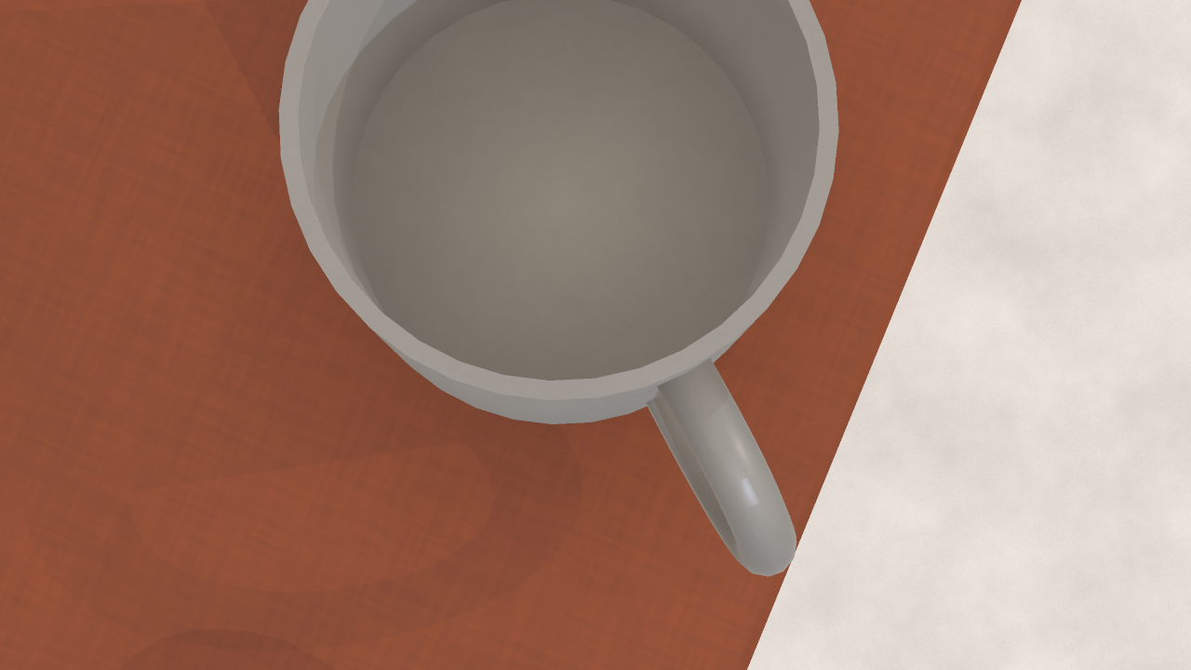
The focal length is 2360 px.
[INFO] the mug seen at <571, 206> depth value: 46 cm
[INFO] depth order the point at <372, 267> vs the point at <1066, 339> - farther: The point at <1066, 339>
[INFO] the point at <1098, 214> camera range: 119 cm
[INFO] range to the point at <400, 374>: 46 cm
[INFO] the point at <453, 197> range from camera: 46 cm
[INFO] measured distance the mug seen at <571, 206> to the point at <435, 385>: 4 cm
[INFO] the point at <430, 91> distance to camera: 46 cm
